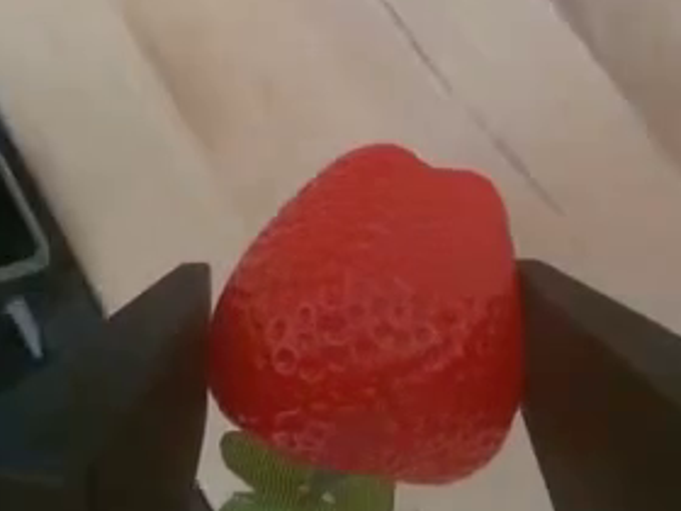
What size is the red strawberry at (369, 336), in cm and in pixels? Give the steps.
True span ≈ 4.2 cm
Edges: (352, 474), (393, 148)
Apparent span = √((393 - 352)² + (474 - 148)²) = 329 px
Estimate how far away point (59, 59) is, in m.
0.231
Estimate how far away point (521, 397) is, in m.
0.097
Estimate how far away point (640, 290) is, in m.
0.163
